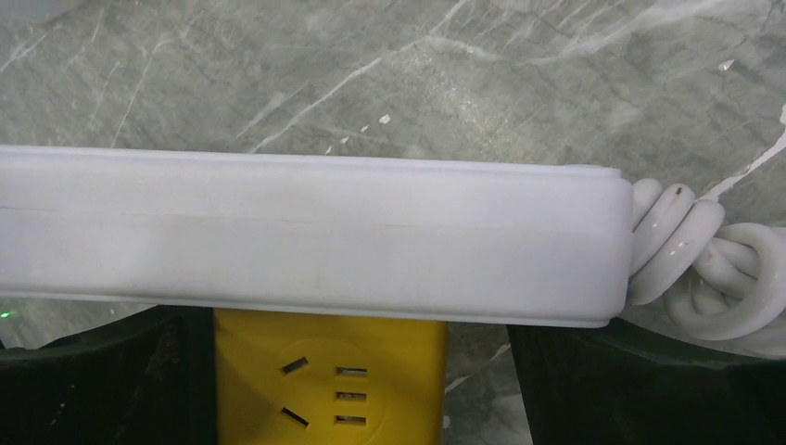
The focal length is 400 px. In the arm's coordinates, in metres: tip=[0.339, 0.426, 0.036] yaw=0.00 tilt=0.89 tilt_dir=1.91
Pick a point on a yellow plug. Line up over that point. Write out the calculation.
Yellow plug: at (331, 379)
Going straight down, the gripper lands at: (384, 271)
Gap right in the picture ≈ 0.013 m (as if seen from straight overhead; perspective puts the point's pixel left of the landing spot)
Gap up in the picture ≈ -0.016 m
Picture right, in the arm's axes = (cos(yaw), sin(yaw)) = (cos(0.00), sin(0.00)) = (1.000, 0.000)
Picture up, in the arm's axes = (-sin(yaw), cos(yaw)) = (0.000, 1.000)
Move = gap right * picture right + gap up * picture up = 0.013 * (1.000, 0.000) + (-0.016) * (0.000, 1.000) = (0.013, -0.016) m
Target = tip + move = (0.339, 0.426) + (0.013, -0.016) = (0.352, 0.410) m
Length of the move = sqrt(0.013^2 + (-0.016)^2) = 0.021 m
Lined up to begin with (within 0.02 m)? 0.021 >= 0.02, so no
